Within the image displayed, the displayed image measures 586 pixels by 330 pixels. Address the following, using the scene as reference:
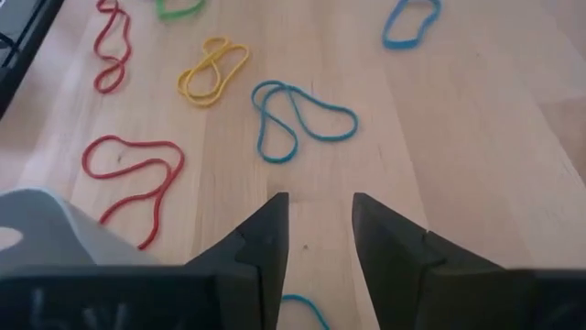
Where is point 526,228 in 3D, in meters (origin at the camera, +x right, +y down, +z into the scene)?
(0.130, 0.036, 0.164)

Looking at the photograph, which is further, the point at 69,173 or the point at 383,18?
the point at 383,18

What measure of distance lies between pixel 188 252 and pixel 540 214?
0.205m

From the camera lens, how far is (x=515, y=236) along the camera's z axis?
0.533ft

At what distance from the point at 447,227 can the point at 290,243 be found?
90mm

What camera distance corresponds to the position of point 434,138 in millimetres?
198

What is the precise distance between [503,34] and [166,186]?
285 mm

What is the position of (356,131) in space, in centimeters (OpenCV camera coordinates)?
(4.4, -2.2, 20.7)

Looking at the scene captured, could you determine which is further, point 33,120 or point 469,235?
point 33,120

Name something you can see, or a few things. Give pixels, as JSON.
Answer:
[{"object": "blue band", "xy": [304, 124]}]

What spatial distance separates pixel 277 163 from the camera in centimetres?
20.1

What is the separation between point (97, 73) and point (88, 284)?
0.296 m

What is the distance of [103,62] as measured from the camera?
0.275 meters

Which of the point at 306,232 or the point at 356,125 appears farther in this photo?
the point at 356,125

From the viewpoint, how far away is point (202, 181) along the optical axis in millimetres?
201

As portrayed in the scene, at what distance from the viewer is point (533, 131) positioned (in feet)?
0.634

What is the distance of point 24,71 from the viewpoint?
283mm

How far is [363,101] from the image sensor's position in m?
0.220
